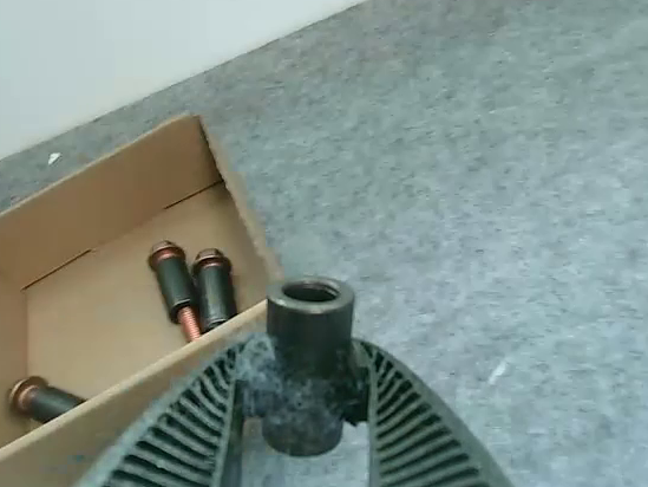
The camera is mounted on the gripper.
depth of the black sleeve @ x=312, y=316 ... 0.101 m
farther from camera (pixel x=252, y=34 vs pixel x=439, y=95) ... pixel x=252, y=34
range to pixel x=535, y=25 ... 0.334 m
